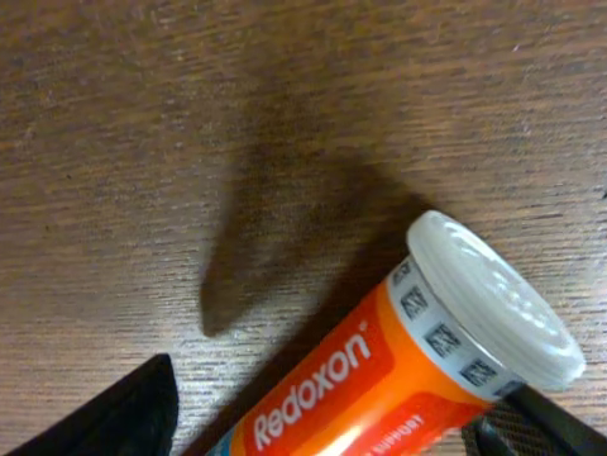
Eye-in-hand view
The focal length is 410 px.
Question: Is the tube at <423, 342> or the spot at <146, 22> the nearer one?
Answer: The tube at <423, 342>.

Question: Tell me the distance from the viewpoint to the spot at <209, 265>. In millimeters, please.
Answer: 101 mm.

Question: What's the depth of the spot at <460, 265> in this frame, in millimeters?
Answer: 62 mm.

